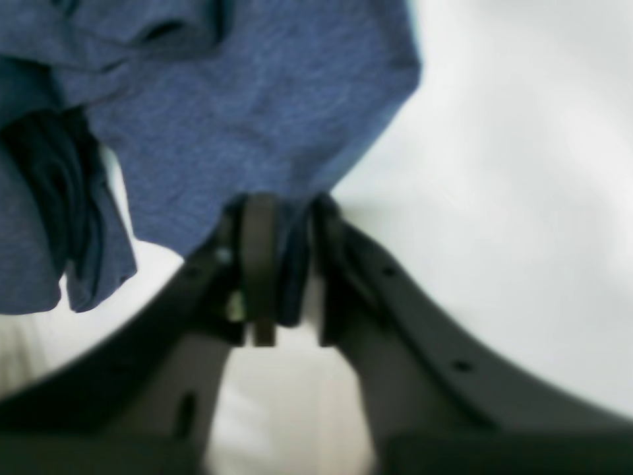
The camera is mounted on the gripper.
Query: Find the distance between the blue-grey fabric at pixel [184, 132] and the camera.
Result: Roughly 169 millimetres from the viewpoint.
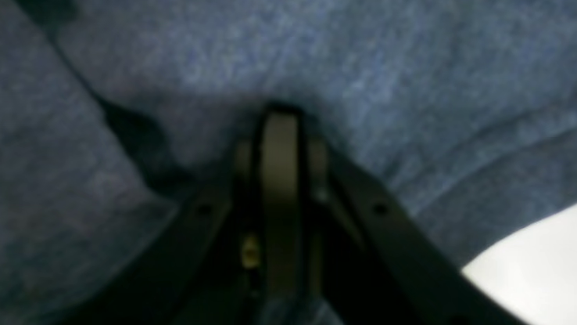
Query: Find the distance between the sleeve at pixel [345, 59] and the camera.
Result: Roughly 105 millimetres from the viewpoint.
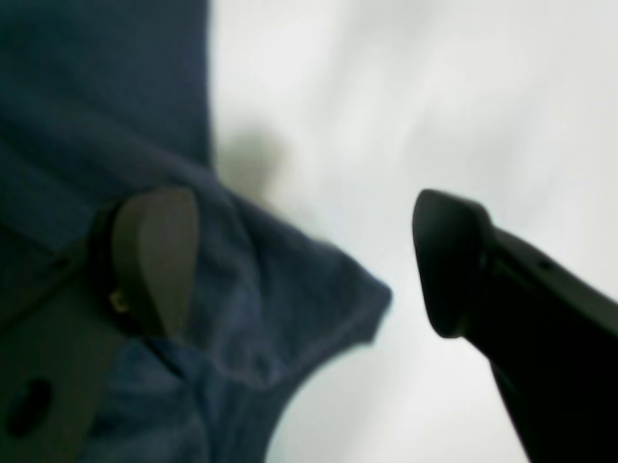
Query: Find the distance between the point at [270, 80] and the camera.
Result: Roughly 181 millimetres from the viewpoint.
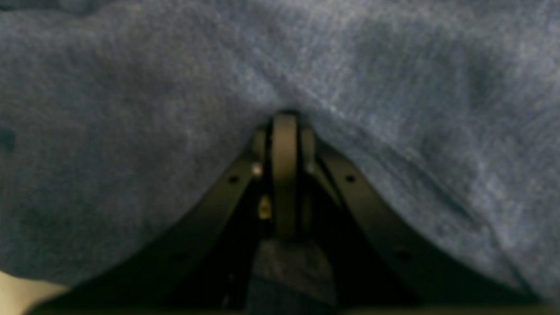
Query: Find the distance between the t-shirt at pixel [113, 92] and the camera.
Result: Roughly 110 millimetres from the viewpoint.
